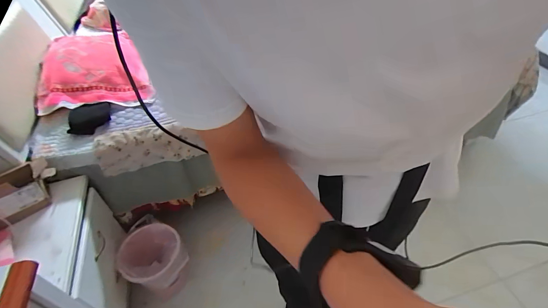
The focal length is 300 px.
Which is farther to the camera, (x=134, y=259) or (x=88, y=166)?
(x=134, y=259)

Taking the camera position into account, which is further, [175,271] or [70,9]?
[70,9]

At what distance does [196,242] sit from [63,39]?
926 millimetres

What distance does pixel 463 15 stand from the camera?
23.6cm

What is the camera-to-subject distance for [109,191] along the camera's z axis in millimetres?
1018

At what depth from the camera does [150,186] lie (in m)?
1.129

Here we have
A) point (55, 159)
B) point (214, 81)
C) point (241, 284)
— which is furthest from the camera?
point (241, 284)

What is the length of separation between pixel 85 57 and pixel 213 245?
874 mm

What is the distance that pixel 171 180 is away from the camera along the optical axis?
1206 mm

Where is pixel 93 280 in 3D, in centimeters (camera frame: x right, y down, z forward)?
(-50.6, 35.6, 84.3)

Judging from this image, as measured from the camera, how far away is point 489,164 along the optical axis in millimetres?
1621

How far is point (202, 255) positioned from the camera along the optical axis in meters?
1.222

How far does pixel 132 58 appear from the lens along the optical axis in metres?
1.261

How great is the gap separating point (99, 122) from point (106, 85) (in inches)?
5.58

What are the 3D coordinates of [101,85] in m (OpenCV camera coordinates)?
(-0.616, -0.246, 1.073)

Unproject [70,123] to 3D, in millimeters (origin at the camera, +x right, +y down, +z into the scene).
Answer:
(-644, -96, 948)

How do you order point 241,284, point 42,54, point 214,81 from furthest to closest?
1. point 241,284
2. point 42,54
3. point 214,81

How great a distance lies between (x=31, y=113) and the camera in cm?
89.1

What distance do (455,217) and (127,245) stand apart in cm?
160.9

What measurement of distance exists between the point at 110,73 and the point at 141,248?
66.3 cm

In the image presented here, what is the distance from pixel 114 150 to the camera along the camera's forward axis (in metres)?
0.978

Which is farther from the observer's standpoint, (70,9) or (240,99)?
(70,9)

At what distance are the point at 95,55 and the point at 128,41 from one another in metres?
0.224
